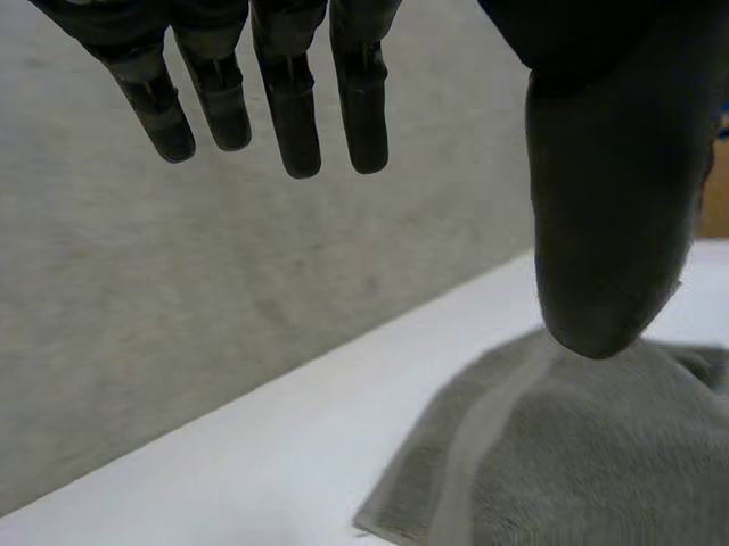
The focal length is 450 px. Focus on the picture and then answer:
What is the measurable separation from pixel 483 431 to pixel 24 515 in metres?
0.530

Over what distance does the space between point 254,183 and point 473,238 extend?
442mm

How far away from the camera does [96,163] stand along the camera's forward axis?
1.812 feet

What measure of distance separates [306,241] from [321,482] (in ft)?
1.280

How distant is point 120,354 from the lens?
22.72 inches

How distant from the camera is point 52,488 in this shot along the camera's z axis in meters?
0.545

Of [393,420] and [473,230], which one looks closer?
[393,420]

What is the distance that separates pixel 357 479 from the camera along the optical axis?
391 millimetres

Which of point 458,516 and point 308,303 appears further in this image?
point 308,303

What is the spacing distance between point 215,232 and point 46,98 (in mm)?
247

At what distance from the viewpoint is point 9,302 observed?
0.516 metres

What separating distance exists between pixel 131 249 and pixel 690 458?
23.80 inches

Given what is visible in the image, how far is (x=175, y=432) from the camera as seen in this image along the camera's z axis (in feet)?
1.975

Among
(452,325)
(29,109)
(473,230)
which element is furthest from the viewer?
(473,230)

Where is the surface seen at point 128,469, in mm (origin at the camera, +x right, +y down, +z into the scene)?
(-290, 236, 541)

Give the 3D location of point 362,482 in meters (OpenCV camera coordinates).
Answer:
(-0.002, 0.178, 0.384)

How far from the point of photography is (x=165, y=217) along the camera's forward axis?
0.597 meters

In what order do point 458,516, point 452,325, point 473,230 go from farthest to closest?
point 473,230 > point 452,325 > point 458,516

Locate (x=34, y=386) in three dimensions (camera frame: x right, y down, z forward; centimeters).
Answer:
(-39.8, 13.2, 53.3)

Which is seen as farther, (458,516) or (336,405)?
(336,405)

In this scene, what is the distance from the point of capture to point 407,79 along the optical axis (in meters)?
0.782

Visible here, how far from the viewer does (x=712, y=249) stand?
670 mm

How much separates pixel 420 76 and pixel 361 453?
654 mm
